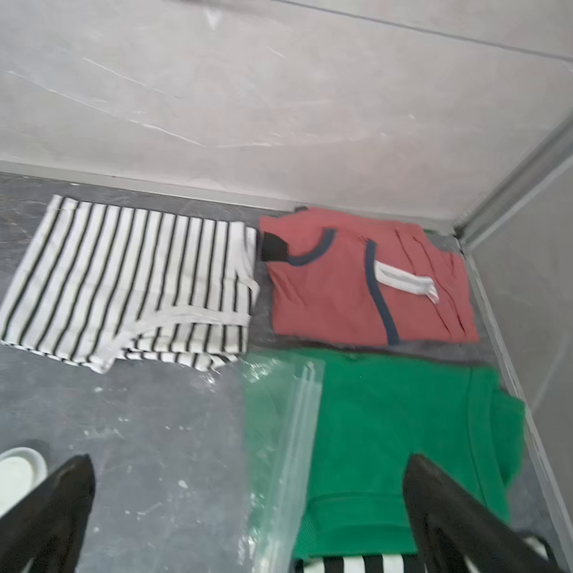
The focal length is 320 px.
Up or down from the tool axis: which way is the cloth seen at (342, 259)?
Go down.
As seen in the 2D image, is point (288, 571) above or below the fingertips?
In the 2D image, point (288, 571) is below the fingertips.
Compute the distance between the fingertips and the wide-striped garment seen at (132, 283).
It's 32.8 cm.
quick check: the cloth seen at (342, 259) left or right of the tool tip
From what I can see, right.
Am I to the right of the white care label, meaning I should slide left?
No.
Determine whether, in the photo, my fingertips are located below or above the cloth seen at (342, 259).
The fingertips appear below the cloth seen at (342, 259) in the photo.
